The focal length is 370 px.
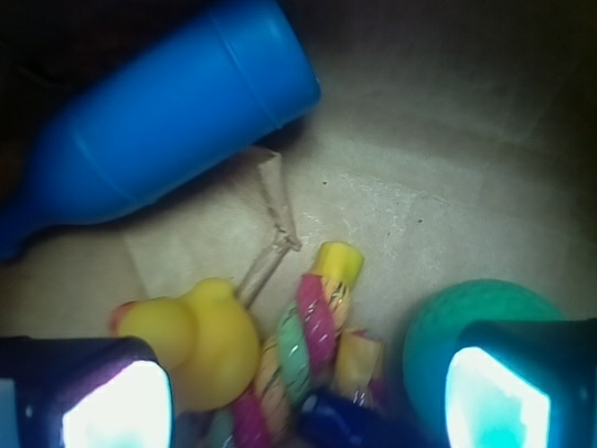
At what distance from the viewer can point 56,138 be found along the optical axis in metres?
0.09

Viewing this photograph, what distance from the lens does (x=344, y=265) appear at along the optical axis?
0.11m

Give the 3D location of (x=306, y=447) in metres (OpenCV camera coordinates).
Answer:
(0.002, 0.058, 0.092)

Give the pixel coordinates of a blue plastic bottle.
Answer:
(148, 114)

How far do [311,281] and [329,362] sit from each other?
2.2cm

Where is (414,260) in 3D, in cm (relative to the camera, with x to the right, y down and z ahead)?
(3.6, 1.1, 11.2)

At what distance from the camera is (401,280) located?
0.11 meters

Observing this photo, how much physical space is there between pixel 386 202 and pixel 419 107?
3.1cm

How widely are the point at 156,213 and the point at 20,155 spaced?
0.04 meters

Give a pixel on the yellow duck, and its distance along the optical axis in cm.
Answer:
(202, 340), 8.9 cm

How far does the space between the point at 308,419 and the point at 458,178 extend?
0.277ft

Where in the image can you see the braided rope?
(308, 347)

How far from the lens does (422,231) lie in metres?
0.11

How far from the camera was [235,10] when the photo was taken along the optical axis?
81mm

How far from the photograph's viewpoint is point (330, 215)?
0.12 m

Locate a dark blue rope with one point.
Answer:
(353, 429)

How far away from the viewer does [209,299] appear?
0.10m

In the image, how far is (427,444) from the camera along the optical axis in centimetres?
8.6

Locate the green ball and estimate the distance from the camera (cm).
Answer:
[451, 319], 8.8 cm
